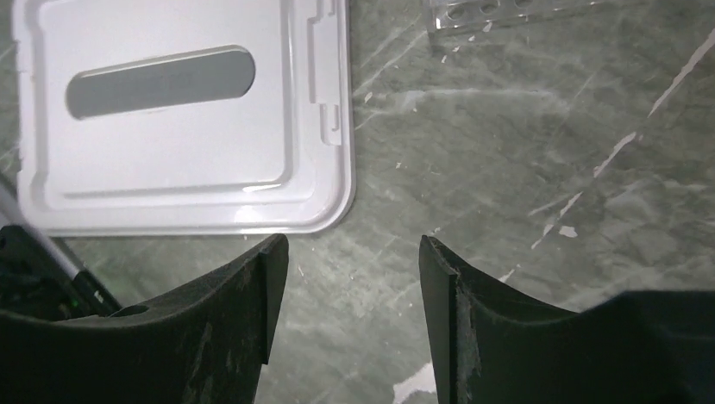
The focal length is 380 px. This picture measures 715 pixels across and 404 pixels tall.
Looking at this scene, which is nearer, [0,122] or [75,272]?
[75,272]

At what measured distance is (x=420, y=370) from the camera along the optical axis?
233 mm

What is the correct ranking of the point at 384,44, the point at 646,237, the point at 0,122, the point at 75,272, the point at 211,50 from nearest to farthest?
the point at 646,237
the point at 384,44
the point at 211,50
the point at 75,272
the point at 0,122

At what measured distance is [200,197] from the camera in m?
0.268

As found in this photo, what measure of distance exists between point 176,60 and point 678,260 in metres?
0.337

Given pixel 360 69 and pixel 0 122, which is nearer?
pixel 360 69

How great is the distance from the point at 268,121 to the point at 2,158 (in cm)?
27.7

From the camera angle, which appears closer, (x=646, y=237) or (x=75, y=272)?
(x=646, y=237)

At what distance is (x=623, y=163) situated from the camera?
0.199 metres

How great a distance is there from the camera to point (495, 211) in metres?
0.219

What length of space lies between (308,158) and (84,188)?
191 mm

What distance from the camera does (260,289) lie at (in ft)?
0.372

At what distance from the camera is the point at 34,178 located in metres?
0.310

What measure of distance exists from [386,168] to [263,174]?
0.083 m

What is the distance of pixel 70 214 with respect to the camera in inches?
11.82

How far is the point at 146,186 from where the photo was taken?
0.279 m

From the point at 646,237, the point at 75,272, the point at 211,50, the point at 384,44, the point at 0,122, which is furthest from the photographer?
the point at 0,122

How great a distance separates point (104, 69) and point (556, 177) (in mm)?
330

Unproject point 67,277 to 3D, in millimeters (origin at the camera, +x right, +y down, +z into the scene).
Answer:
(-241, 63, 315)

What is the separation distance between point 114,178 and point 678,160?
1.211 ft

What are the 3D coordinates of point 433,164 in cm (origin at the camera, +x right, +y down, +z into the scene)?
(4.7, -2.3, 23.0)

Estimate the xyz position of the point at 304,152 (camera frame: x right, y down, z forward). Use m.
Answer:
(-0.035, -0.033, 0.248)

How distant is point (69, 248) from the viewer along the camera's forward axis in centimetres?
32.2
